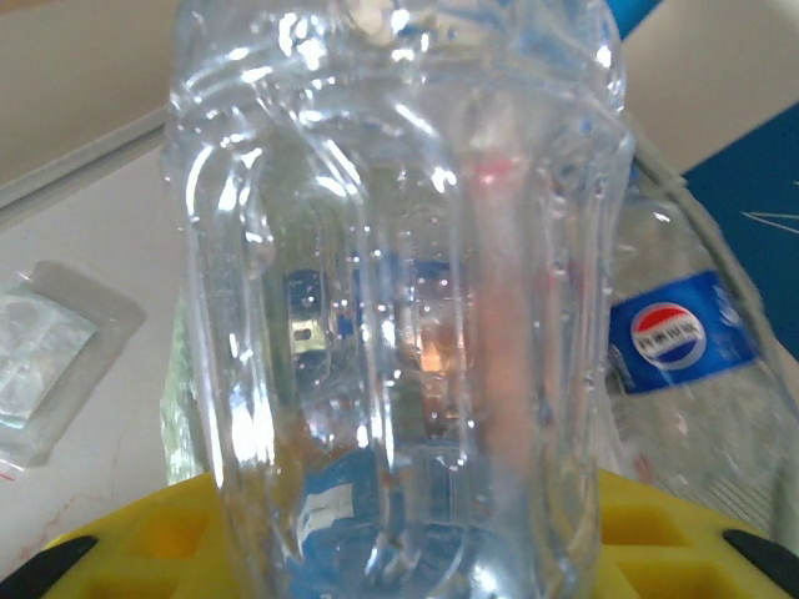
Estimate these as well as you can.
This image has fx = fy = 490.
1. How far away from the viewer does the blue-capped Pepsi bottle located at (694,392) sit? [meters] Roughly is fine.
0.20 meters
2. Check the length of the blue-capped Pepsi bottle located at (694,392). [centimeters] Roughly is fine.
12 centimeters
